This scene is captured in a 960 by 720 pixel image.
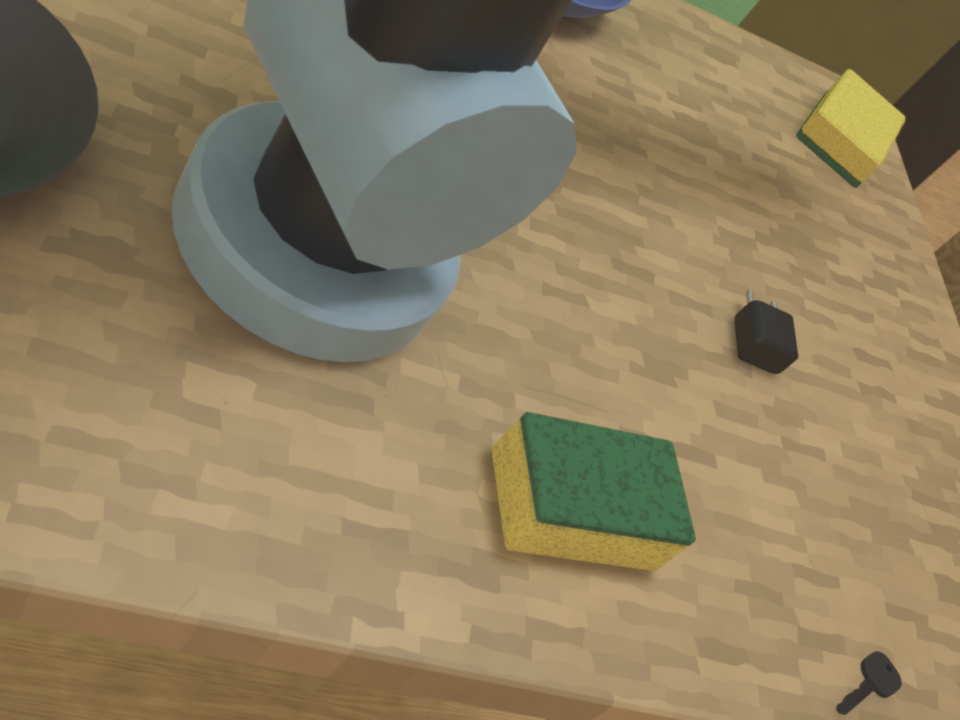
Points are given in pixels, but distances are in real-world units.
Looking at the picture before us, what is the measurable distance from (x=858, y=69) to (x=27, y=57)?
5.880 ft

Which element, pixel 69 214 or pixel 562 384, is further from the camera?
pixel 562 384

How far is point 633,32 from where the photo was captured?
2.984 feet

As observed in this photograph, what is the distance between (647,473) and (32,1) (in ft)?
1.24

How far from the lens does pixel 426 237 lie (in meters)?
0.54

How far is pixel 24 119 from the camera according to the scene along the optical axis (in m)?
0.57

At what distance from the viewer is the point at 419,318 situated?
58.5cm

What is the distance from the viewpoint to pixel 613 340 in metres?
0.70

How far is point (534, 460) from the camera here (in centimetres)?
56.5

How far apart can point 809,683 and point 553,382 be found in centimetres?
20.2

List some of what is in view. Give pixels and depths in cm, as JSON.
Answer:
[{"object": "charger", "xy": [765, 335], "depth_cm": 73.1}]

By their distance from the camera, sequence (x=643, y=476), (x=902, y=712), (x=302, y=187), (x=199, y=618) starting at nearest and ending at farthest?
(x=199, y=618), (x=302, y=187), (x=643, y=476), (x=902, y=712)

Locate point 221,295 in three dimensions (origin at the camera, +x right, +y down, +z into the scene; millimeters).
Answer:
(-119, -30, 561)

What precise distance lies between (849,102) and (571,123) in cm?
52.1

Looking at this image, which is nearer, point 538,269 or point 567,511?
point 567,511

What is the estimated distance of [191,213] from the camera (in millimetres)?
560

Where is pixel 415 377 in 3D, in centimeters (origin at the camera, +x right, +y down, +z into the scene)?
(-3.2, 0.9, 60.6)

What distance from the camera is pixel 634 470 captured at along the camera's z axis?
59.3 centimetres
